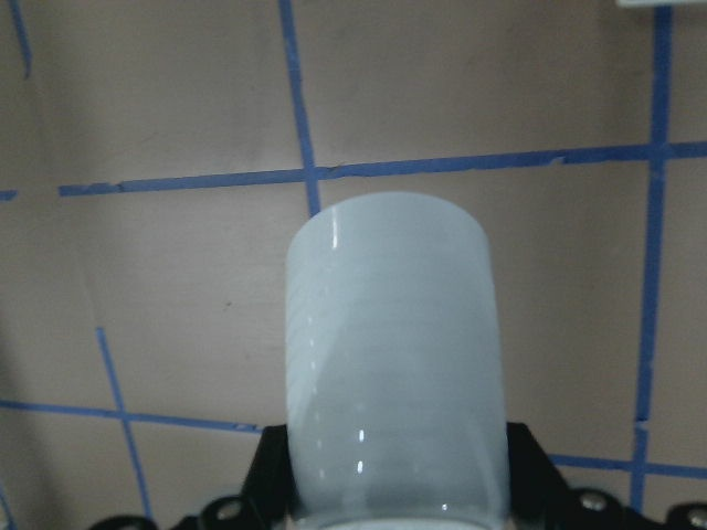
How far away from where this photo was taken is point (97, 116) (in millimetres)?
435

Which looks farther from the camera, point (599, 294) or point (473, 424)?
point (599, 294)

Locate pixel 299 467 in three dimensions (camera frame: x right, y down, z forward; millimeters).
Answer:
(-14, 53, 133)

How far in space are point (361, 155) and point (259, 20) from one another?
12.1 centimetres

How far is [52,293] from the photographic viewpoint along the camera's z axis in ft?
1.689

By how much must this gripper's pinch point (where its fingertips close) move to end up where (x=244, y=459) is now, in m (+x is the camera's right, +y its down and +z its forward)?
(-0.122, 0.135, 0.348)

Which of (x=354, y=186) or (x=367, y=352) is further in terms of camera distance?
(x=354, y=186)

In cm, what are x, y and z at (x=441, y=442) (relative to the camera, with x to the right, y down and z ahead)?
(2.1, 4.3, 12.4)

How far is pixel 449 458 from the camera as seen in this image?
0.404ft

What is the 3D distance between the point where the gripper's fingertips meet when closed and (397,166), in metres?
0.251

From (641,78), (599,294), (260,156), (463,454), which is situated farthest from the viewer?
(260,156)

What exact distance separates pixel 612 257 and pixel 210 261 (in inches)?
12.47

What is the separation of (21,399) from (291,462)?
0.578m

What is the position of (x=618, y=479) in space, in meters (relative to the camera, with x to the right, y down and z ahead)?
(0.205, 0.168, 0.400)

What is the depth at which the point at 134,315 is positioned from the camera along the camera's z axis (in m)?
0.492

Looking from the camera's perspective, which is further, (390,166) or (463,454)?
(390,166)

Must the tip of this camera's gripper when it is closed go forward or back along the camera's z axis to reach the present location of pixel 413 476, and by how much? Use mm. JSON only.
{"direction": "back", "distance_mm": 39}

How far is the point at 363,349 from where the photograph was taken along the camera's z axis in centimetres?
13.4

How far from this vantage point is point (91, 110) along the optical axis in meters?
0.435

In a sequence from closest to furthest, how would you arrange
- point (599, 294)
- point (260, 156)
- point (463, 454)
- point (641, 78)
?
point (463, 454) → point (641, 78) → point (599, 294) → point (260, 156)

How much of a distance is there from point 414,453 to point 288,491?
0.126 feet

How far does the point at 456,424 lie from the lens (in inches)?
5.00

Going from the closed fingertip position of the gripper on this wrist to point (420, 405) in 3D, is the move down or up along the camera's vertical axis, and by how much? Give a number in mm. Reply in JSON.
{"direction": "up", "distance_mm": 23}

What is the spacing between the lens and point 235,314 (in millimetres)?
457

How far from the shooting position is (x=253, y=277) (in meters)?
0.440

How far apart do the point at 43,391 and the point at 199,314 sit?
9.56 inches

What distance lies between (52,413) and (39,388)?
3.3 cm
